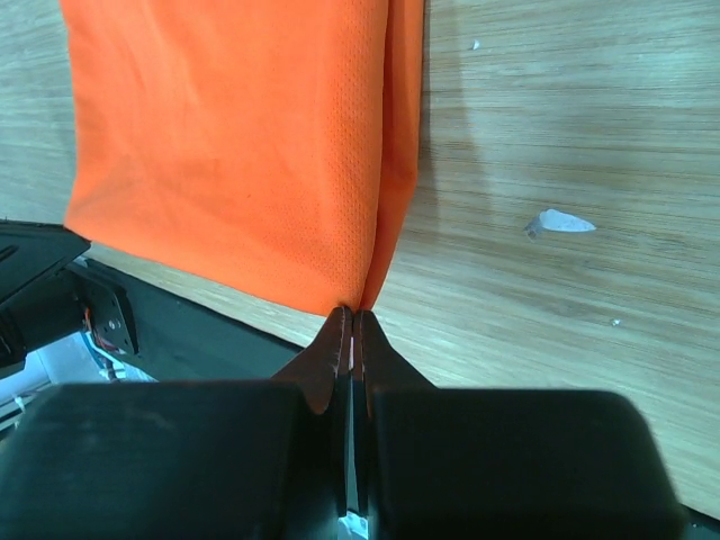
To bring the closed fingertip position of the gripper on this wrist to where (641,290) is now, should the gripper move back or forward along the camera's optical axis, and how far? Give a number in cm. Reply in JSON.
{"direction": "back", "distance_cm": 1.8}

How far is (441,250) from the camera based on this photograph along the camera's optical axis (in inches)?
6.68

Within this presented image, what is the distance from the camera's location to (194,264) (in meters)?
0.203

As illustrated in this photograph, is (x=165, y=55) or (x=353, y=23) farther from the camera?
(x=165, y=55)

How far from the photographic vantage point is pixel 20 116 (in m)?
0.380

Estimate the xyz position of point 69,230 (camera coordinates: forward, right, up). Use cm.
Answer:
(26.5, -17.8, 2.4)

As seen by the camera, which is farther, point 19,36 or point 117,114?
point 19,36

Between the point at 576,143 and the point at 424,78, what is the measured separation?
0.177 ft

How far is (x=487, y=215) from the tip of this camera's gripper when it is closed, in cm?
5.9

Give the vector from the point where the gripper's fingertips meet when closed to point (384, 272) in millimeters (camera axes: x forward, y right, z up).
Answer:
(9, 11, 17)

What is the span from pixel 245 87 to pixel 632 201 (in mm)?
148

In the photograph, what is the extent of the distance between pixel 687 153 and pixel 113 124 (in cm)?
26.6

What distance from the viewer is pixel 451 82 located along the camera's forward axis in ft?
0.470

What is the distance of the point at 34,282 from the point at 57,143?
15.0cm

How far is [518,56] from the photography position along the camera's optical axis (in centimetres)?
12.9

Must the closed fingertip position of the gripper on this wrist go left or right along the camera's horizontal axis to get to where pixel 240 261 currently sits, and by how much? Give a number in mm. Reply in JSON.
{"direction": "left", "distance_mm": 48}

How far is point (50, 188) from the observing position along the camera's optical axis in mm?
401

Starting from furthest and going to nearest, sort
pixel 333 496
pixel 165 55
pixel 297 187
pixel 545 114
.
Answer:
pixel 165 55
pixel 297 187
pixel 545 114
pixel 333 496

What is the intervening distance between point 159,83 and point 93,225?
89mm

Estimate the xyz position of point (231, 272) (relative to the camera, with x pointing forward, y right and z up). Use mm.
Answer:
(188, -56, -1)

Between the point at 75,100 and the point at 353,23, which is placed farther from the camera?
the point at 75,100

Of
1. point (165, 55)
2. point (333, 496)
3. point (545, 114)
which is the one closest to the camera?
point (333, 496)

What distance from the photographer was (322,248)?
0.520ft

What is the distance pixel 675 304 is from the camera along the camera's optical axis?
0.127 m

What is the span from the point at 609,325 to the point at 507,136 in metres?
0.069

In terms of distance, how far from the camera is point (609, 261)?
13.4 cm

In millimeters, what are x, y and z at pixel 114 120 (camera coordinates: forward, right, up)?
(244, -139, 83)
